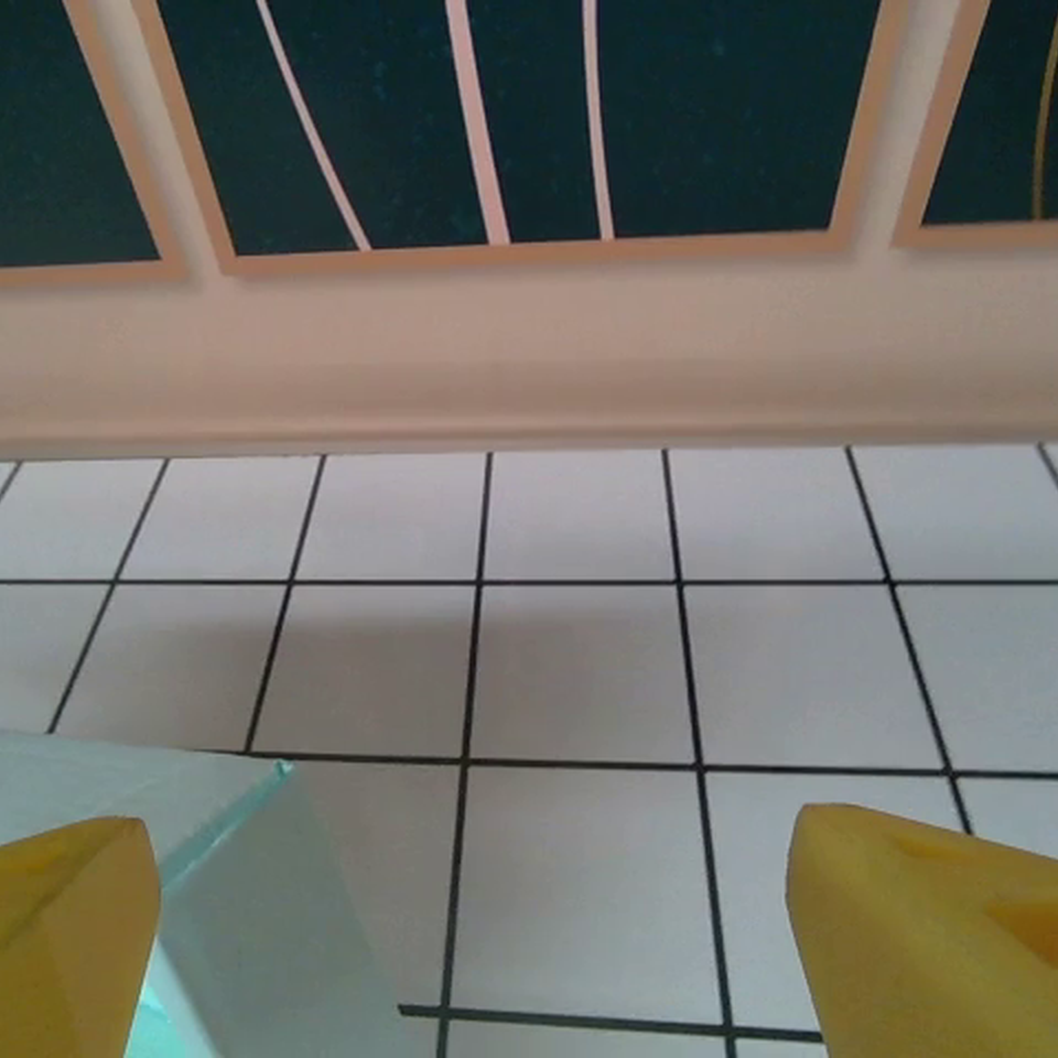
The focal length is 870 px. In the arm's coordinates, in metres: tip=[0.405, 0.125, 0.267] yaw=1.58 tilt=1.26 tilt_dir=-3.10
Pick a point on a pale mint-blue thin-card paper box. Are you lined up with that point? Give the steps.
Pale mint-blue thin-card paper box: pixel (261, 970)
Going straight down, the gripper lands: below the image
Gap right in the image: about -0.047 m
Gap up in the image: about 0.017 m
Image right, in the arm's axes = (cos(yaw), sin(yaw)) = (cos(1.58), sin(1.58)) = (-0.009, 1.000)
Image up, in the arm's axes = (-sin(yaw), cos(yaw)) = (-1.000, -0.009)
Move = gap right * image right + gap up * image up = -0.047 * (-0.009, 1.000) + 0.017 * (-1.000, -0.009) = (-0.017, -0.047) m
New position = tip + move = (0.405, 0.125) + (-0.017, -0.047) = (0.388, 0.078) m
Length of the move = sqrt((-0.017)^2 + (-0.047)^2) = 0.050 m
Lined up (within 0.02 m)? 0.050 >= 0.02, so no
